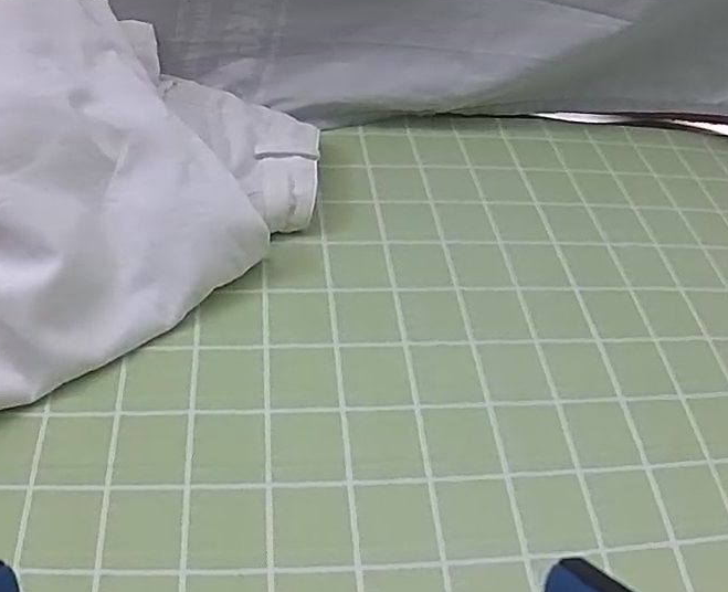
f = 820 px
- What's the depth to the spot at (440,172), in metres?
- 0.59 metres
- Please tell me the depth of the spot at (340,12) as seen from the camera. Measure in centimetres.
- 59 centimetres
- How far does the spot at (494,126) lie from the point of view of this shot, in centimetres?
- 66 centimetres
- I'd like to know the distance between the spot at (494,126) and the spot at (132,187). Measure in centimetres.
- 32 centimetres
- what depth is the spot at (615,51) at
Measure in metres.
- 0.61 metres
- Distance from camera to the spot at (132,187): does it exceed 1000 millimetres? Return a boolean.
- false
